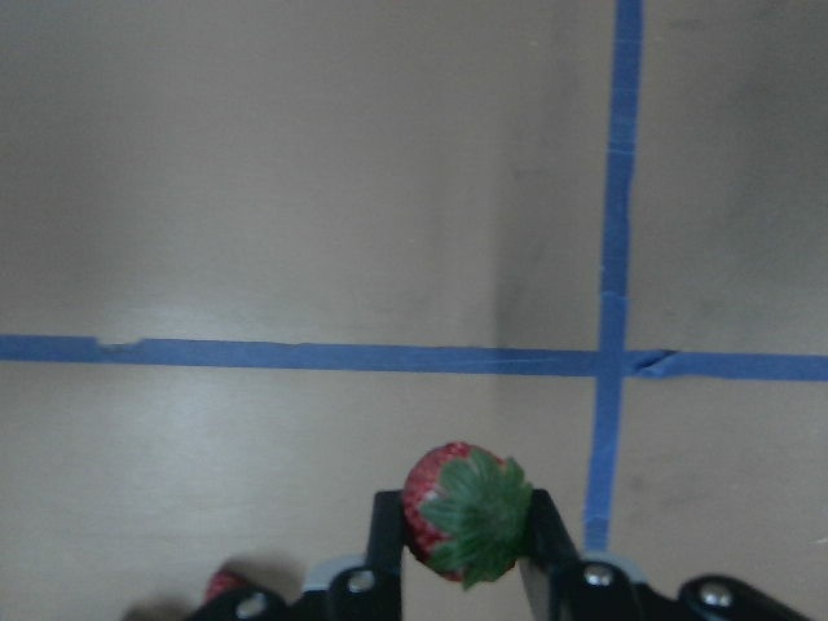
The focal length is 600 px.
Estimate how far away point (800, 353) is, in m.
0.22
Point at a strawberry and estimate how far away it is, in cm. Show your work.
Position in the image: (467, 497)
Edge pixels: (457, 580), (472, 445)
Size in pixels = sqrt((472 - 457)^2 + (580 - 445)^2) = 136 px
True size: about 3.1 cm
Distance from the camera = focal length * true size / size in pixels = 600 * 3.1 / 136 = 13.7 cm
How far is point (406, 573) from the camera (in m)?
0.24
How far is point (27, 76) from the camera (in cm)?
20.7
